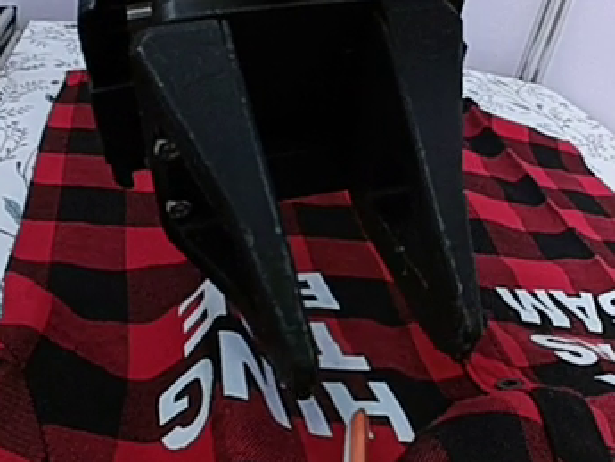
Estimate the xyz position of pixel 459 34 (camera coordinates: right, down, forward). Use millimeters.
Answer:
(34, -46, 132)

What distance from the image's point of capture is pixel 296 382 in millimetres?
105

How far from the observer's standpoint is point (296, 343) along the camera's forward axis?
104mm

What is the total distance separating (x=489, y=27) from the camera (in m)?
0.83

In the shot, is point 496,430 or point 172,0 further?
point 496,430

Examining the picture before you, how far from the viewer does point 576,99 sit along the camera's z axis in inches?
31.33

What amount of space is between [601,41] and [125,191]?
693 mm

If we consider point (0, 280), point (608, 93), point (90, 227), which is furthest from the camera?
point (608, 93)

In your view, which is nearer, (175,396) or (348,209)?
(175,396)

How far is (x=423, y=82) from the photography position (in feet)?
0.41

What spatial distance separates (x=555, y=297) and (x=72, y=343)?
262 mm

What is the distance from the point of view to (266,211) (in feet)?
0.36

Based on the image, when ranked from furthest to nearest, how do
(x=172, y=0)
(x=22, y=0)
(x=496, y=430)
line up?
(x=22, y=0), (x=496, y=430), (x=172, y=0)

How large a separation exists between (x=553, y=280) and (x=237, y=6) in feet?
0.93

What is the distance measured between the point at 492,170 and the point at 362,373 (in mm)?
297

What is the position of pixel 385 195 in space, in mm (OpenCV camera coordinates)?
(20, -9, 151)

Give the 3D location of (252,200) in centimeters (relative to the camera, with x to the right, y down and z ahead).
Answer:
(-1.0, -0.6, 11.1)

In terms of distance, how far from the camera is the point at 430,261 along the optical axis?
0.398ft

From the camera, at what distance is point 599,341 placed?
302 mm

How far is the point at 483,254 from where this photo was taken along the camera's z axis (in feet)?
1.18

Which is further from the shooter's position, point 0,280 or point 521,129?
point 521,129

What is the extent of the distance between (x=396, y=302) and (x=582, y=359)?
0.312 ft

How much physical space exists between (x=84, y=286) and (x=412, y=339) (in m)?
0.15
